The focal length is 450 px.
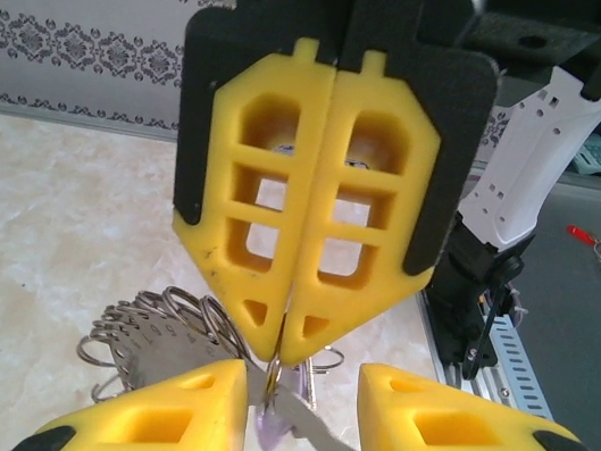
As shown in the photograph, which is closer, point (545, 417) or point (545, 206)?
point (545, 417)

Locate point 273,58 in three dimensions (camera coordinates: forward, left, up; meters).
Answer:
(0.074, 0.005, 0.028)

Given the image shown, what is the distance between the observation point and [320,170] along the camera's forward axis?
79mm

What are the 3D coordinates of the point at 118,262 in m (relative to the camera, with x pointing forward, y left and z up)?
(0.500, 0.204, -0.042)

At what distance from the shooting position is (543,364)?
0.541 m

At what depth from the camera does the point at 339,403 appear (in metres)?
0.447

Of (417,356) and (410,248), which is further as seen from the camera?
(417,356)

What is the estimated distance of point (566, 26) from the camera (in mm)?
90

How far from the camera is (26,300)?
44.4cm

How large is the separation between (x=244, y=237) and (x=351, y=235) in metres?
0.025

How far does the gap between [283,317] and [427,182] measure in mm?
40

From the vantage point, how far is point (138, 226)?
54.1 cm

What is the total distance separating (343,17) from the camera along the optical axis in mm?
73

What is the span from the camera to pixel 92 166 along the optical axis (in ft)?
1.943

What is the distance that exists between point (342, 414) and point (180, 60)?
540 mm

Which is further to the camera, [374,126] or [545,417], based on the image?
[545,417]

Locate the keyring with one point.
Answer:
[165,324]

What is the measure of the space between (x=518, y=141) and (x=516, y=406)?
0.293 meters
